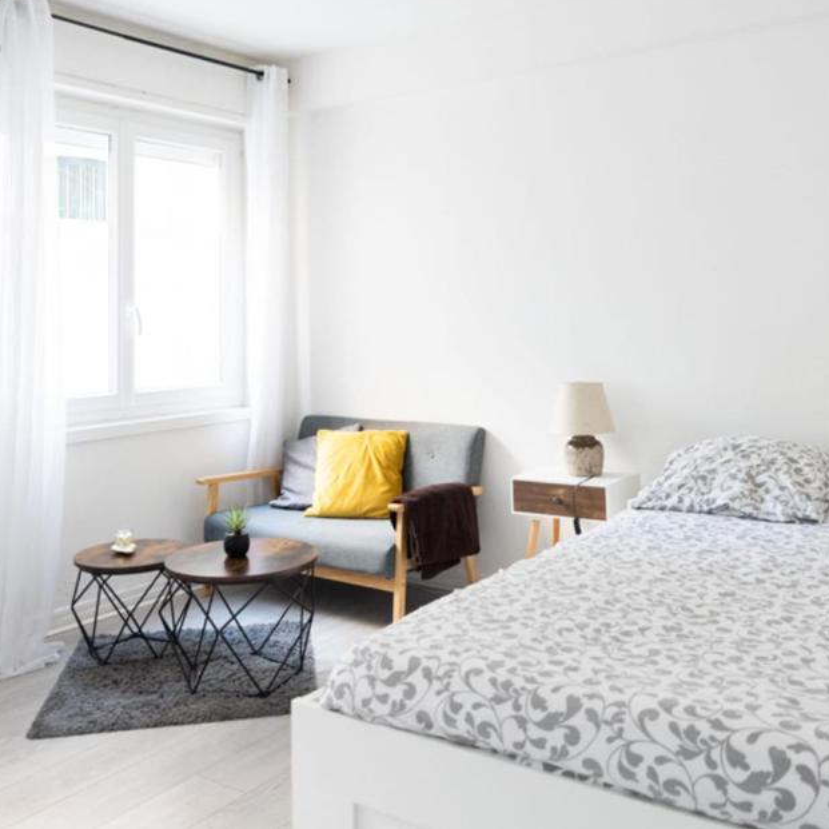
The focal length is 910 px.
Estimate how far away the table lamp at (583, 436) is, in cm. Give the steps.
Edge pixels: (586, 381), (586, 480)
Physical span ~ 40.2 cm
Span in the image = 480 - 381 = 99 px
Depth = focal length * physical span / span in the image = 910 * 40.2 / 99 = 369.5 cm
